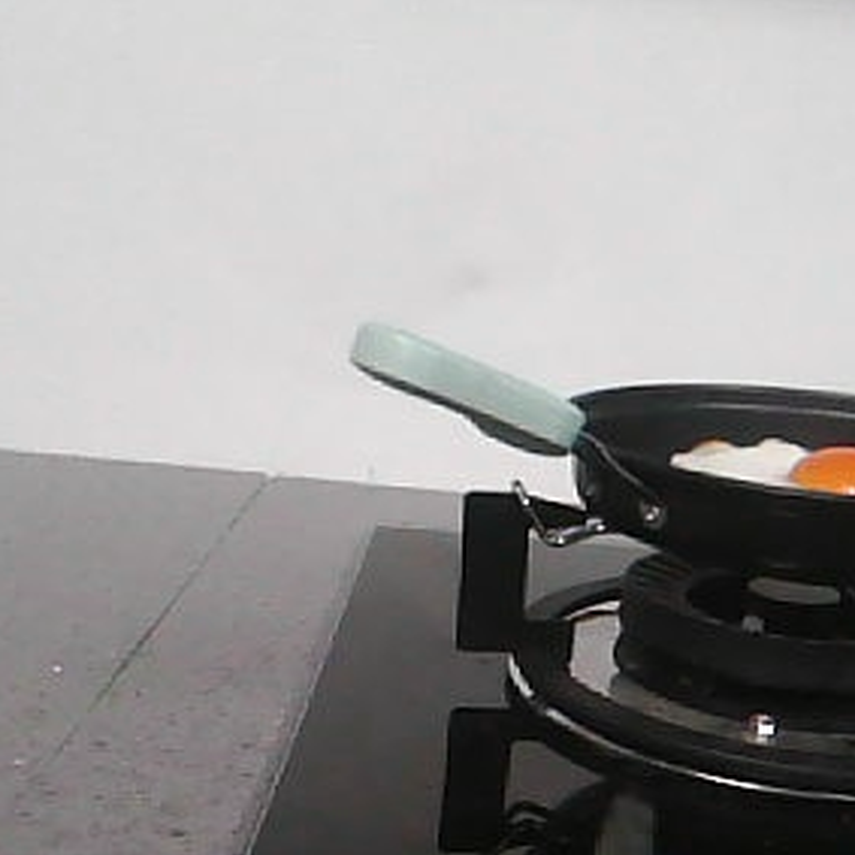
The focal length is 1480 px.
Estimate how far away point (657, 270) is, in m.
0.693
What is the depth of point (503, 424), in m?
0.366
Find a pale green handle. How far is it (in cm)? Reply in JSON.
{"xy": [512, 409], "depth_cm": 36.3}
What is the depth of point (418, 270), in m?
0.687
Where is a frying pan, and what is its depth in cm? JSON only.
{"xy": [738, 539], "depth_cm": 38.3}
